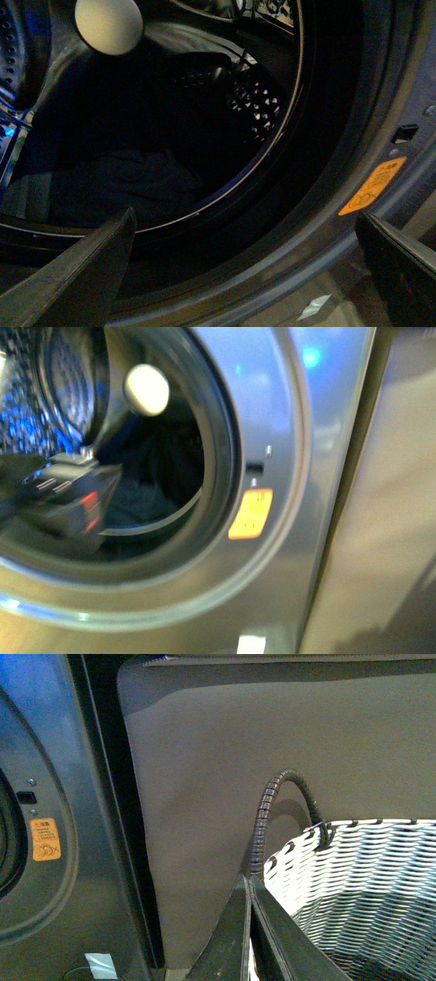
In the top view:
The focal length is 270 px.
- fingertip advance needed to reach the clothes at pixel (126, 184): 226 millimeters.
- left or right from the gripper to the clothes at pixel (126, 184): Left.
